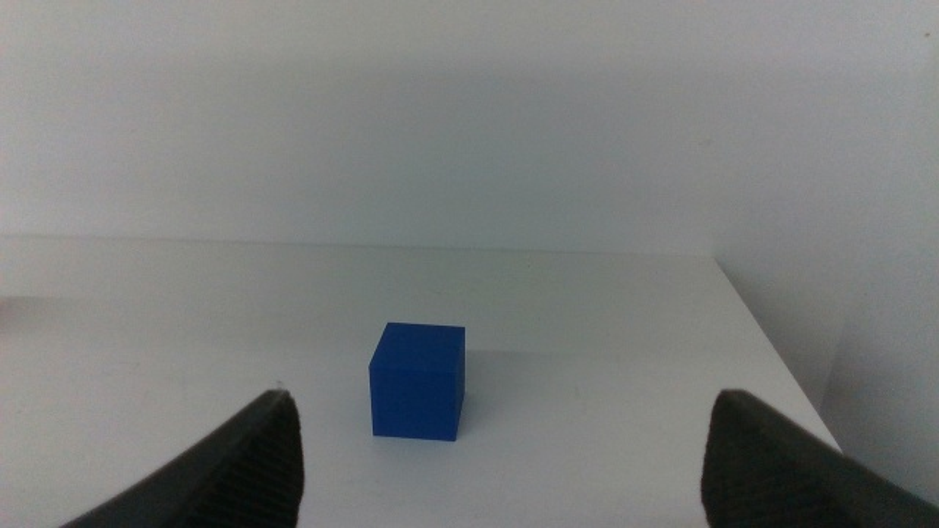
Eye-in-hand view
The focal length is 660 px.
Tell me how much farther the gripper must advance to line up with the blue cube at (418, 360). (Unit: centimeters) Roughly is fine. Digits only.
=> 24
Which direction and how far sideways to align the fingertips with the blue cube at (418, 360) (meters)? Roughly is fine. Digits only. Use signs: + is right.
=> -0.03
